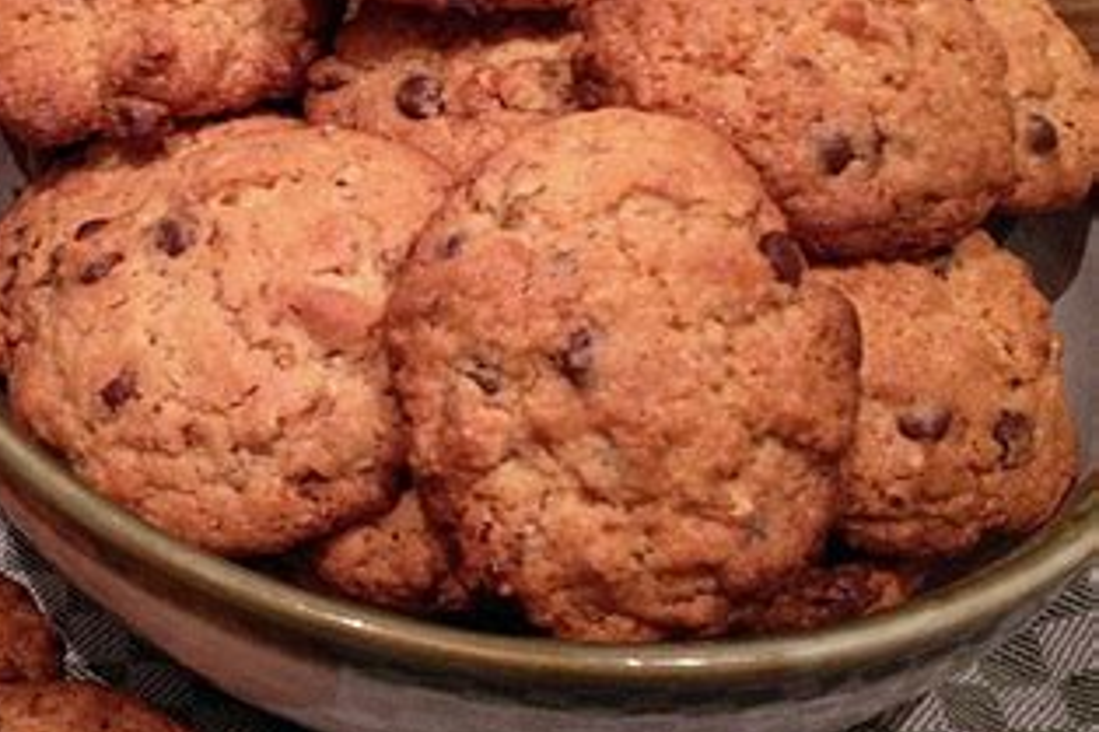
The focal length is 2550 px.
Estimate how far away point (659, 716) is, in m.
0.347
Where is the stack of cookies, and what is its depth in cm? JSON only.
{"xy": [530, 229], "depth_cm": 35.5}
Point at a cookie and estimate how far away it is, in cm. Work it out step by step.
Position in the image: (621, 376)
Edge pixels: (565, 124), (684, 635)
Size in pixels = √((684 - 565)² + (635 - 124)²) = 525 px
Actual size ≈ 7.2 cm
Distance from the camera = focal length · actual size / size in pixels = 2550 · 7.2 / 525 = 35.0 cm
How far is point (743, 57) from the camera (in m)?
0.375
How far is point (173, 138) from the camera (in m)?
0.407
